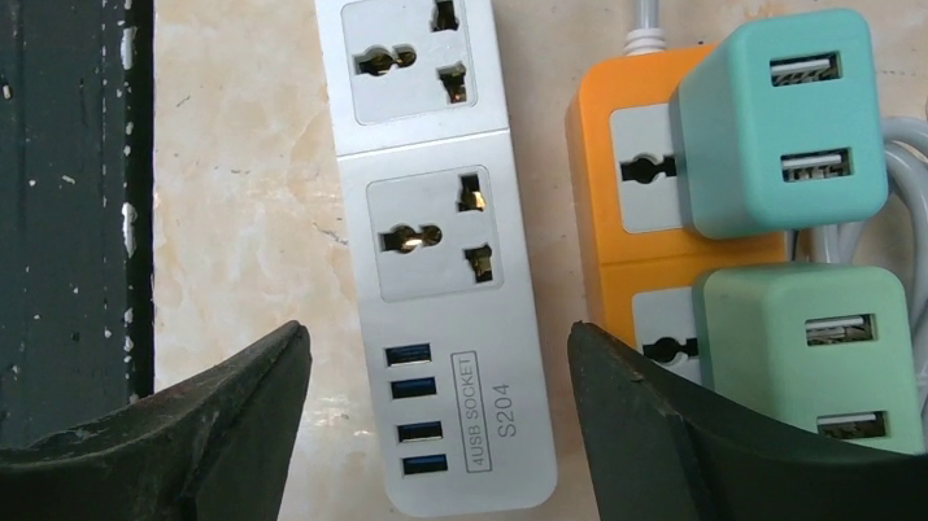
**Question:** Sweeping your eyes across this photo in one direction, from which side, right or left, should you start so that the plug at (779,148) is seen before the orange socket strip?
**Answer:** right

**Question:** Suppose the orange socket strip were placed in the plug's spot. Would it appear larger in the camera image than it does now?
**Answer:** yes

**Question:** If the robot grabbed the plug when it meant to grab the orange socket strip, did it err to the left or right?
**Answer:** right

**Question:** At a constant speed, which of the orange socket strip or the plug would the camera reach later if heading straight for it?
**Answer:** the orange socket strip

